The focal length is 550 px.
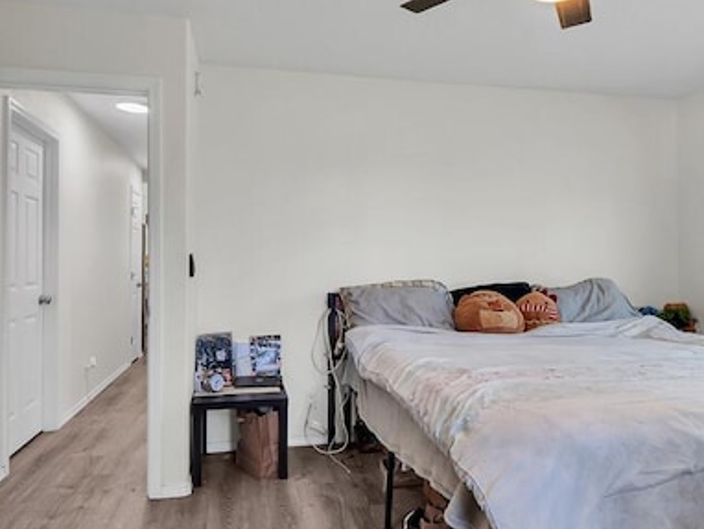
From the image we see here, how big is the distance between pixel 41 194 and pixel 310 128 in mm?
1933

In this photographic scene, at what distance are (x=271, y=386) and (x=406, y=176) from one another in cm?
164

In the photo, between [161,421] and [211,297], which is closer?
[161,421]

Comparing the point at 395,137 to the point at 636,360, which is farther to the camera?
the point at 395,137

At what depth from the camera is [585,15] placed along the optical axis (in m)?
2.02

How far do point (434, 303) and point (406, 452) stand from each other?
142cm

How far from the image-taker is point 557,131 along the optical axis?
397 cm

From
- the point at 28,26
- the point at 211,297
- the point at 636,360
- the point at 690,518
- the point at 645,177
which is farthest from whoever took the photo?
the point at 645,177

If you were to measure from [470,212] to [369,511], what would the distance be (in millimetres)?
2108

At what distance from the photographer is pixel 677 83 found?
3.77m

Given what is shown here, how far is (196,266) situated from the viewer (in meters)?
3.32

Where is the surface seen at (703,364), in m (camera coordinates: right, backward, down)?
(1.31, -2.01, 0.37)

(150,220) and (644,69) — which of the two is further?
(644,69)

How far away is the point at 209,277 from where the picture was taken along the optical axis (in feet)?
11.3

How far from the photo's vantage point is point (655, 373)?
1.83 metres

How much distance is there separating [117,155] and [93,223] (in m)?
1.12

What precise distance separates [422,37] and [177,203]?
5.22 ft

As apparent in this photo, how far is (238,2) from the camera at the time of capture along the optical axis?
2.69m

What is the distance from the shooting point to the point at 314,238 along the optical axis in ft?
11.8

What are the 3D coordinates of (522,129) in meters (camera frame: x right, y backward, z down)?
(1.21, -3.92, -0.95)

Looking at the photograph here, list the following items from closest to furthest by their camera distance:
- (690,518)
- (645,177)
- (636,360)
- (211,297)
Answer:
(690,518)
(636,360)
(211,297)
(645,177)

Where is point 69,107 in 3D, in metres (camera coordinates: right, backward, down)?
(-2.08, -4.19, -1.15)

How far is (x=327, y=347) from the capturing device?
11.7 feet
